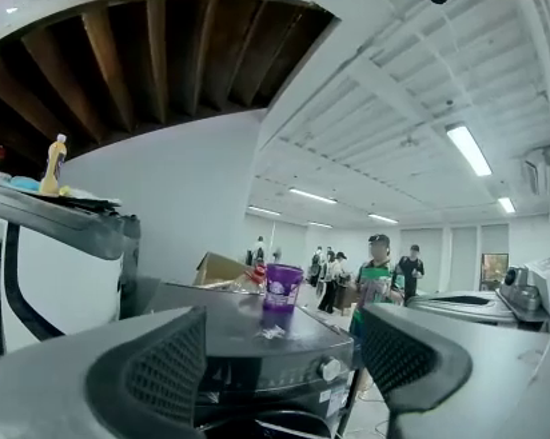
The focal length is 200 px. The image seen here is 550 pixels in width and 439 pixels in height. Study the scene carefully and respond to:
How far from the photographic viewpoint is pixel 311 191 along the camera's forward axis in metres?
4.649

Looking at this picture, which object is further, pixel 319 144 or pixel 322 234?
pixel 322 234

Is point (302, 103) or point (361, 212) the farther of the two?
point (361, 212)

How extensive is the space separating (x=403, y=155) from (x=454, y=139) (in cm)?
113.6

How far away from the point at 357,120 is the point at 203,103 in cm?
168.2

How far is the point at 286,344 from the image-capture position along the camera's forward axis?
1.597 ft

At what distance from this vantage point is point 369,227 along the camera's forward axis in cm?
497.6

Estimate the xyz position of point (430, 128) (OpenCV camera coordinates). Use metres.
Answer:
(1.525, -0.882, 1.565)

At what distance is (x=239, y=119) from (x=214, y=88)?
0.489 meters

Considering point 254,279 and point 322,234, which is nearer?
point 254,279

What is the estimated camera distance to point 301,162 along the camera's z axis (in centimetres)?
338.5

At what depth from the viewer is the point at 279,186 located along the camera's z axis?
4549 mm

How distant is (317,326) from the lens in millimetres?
648

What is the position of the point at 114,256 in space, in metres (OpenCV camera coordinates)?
(-0.512, 0.124, 0.547)

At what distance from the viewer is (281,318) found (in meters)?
0.689

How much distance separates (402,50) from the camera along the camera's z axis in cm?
109.2

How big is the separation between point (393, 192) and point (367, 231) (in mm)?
1386

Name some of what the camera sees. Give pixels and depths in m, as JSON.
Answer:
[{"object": "silver knob", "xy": [327, 370], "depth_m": 0.462}]
